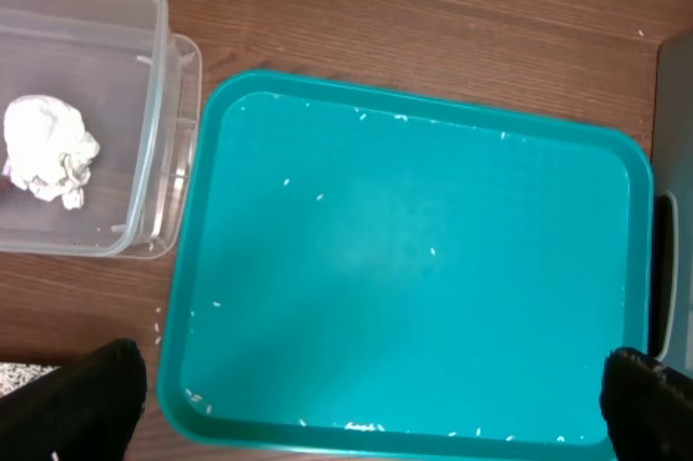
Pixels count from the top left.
With 100 mm more along my pointing direction, would I still be short of the white tissue at x=53, y=148?
yes

Is the white tissue at x=53, y=148 on the gripper's right or left side?
Left, as far as I can tell.

